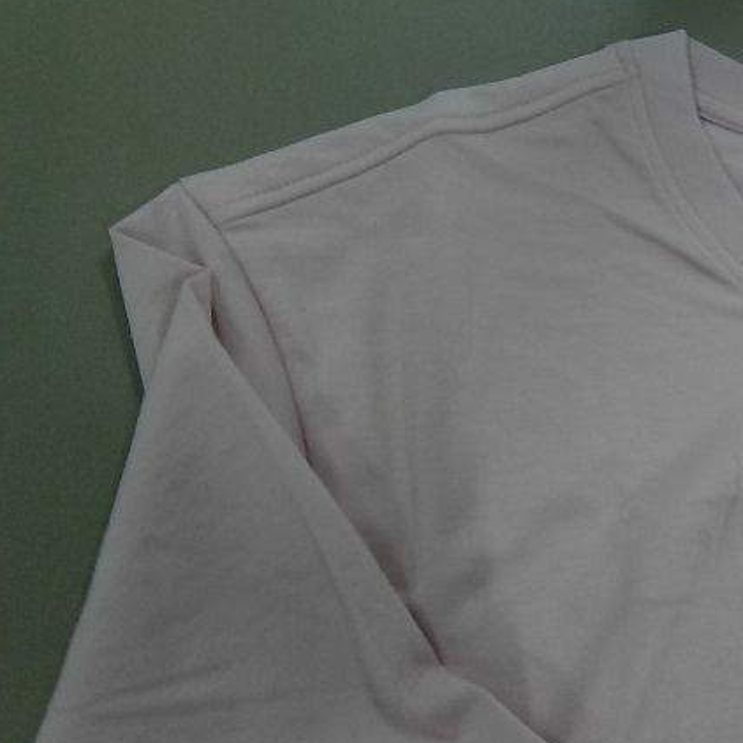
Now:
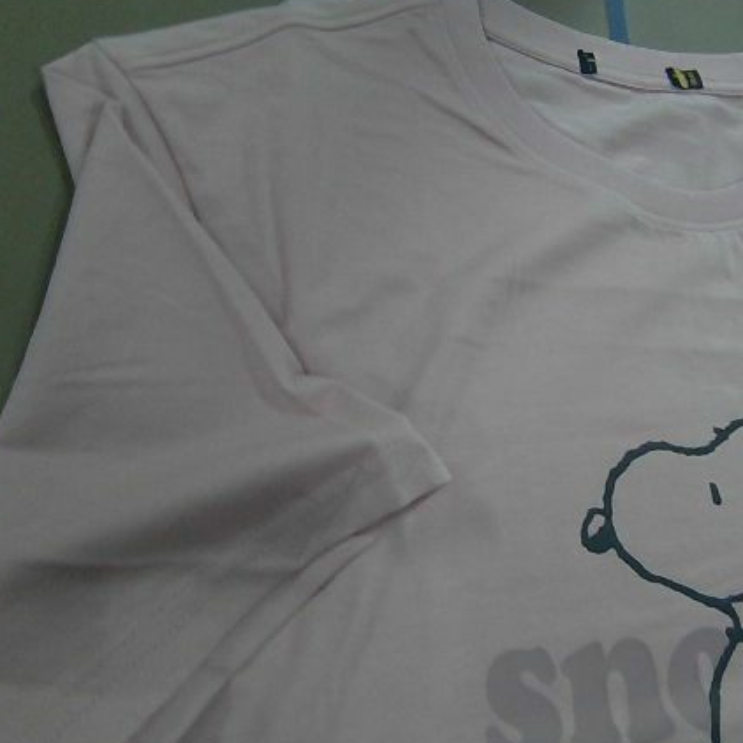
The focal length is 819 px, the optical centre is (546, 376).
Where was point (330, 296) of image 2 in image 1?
[477, 535]
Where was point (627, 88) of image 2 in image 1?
out of view
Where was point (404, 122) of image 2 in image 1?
[584, 258]
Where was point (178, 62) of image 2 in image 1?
[286, 201]
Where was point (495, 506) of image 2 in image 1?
out of view
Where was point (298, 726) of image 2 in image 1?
out of view
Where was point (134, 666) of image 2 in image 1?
out of view
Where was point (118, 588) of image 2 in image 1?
out of view
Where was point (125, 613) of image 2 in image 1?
out of view
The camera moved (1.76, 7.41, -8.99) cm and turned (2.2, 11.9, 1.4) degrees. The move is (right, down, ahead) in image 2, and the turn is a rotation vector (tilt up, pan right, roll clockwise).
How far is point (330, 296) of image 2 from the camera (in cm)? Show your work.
Same point in image 1: (477, 535)
Lens distortion: small
Without the rotation = (477, 535) rotated by (-2.2, -11.9, -1.4) degrees = (303, 579)
Disparity in y = 579 - 296 = 283 px
Pixels from centre = 579 - 376 = 203 px
Depth = (focal length * move down - pixels from centre * move ahead) / disparity = (819 * 7.41 - 203 * (-8.99)) / 283 = (6068.79 - (-1824.97)) / 283 = 7893.76 / 283 = 27.9 cm
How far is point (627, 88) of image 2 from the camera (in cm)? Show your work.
Same point in image 1: out of view, so can't triangulate
Depth: about 36.9 cm
